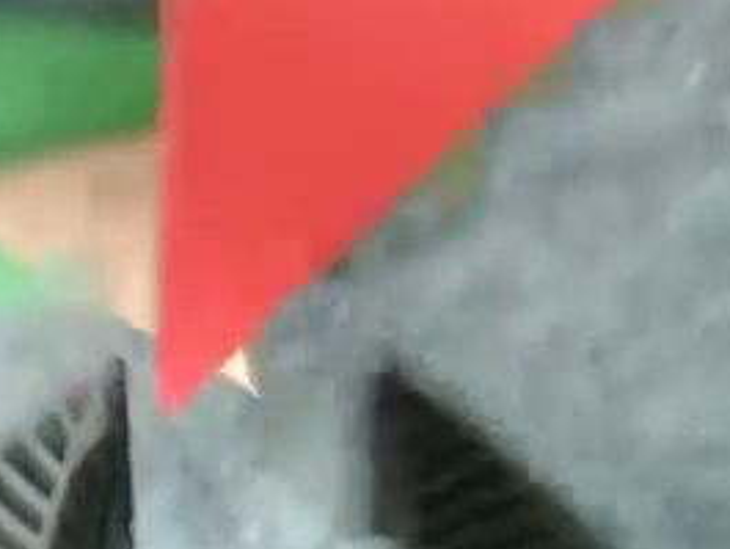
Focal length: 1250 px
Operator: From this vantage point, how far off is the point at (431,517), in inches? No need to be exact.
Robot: Approx. 4 inches.
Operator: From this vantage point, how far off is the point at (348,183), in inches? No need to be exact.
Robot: Approx. 5 inches.
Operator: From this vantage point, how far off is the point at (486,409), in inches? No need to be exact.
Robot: Approx. 6 inches.
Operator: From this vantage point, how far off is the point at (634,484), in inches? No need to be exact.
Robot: Approx. 6 inches.
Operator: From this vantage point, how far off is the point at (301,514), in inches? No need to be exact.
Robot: Approx. 7 inches.
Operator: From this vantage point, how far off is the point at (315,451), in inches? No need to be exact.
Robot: Approx. 7 inches.
